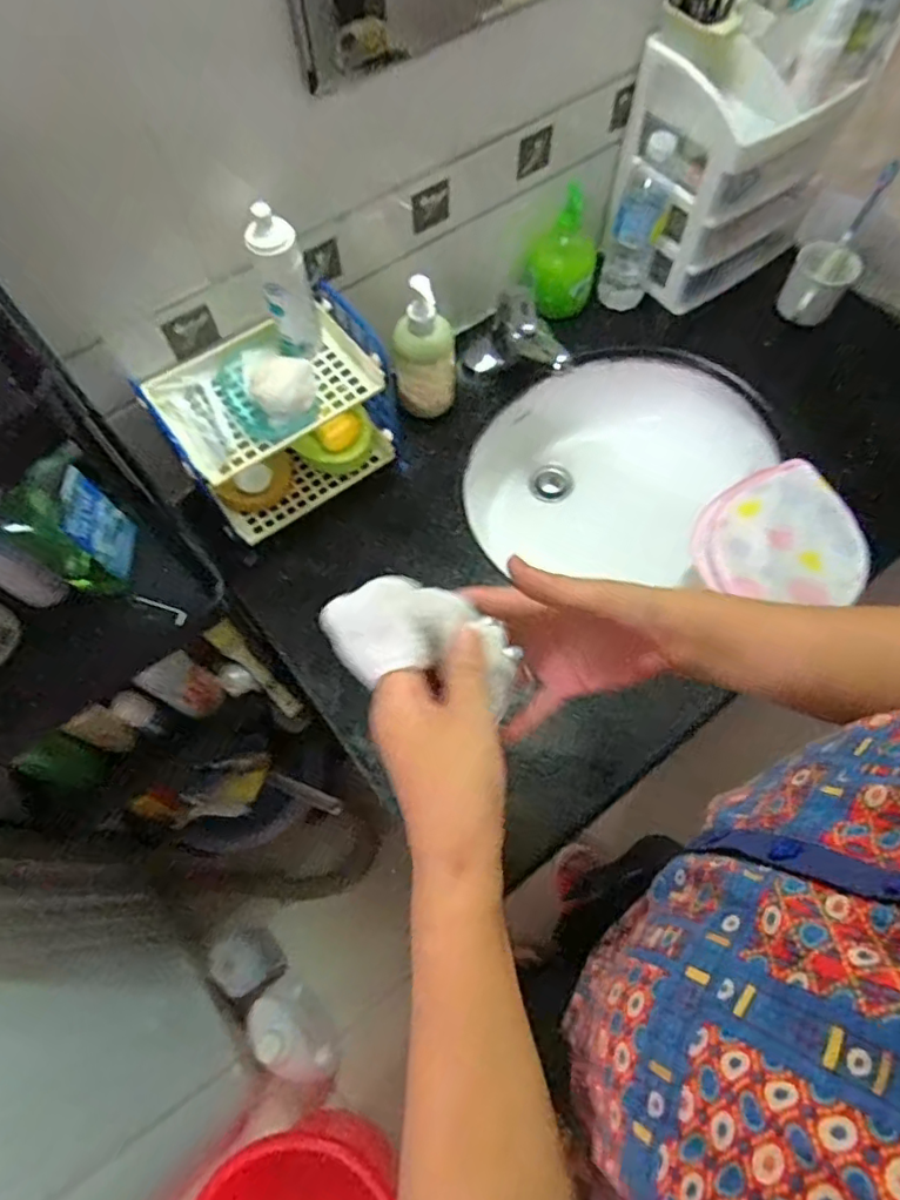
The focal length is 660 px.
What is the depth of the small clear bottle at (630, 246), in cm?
90.0
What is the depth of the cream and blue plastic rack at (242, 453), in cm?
74.1
